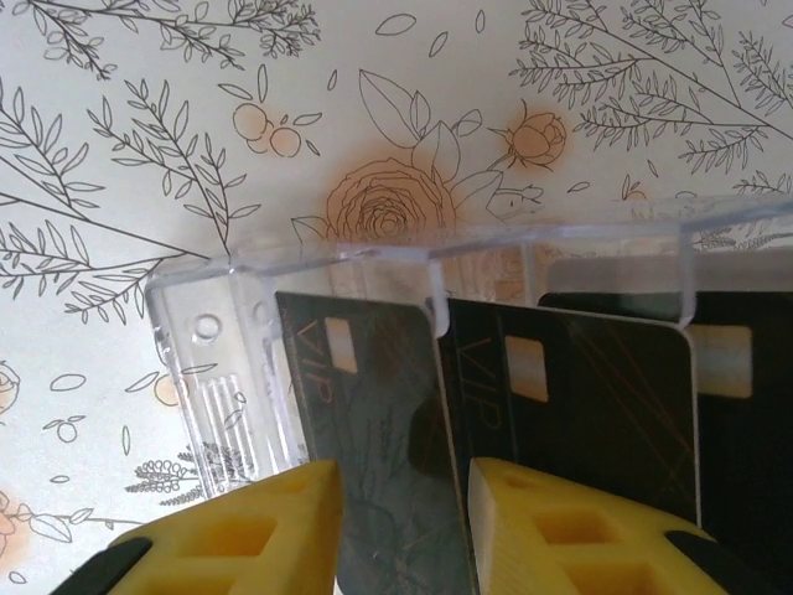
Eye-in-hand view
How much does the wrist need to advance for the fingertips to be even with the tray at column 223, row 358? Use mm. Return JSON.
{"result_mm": 48}
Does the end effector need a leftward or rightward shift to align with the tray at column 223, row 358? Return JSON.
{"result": "left"}
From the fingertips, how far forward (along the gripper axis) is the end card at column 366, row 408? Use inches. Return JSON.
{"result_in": 0.5}
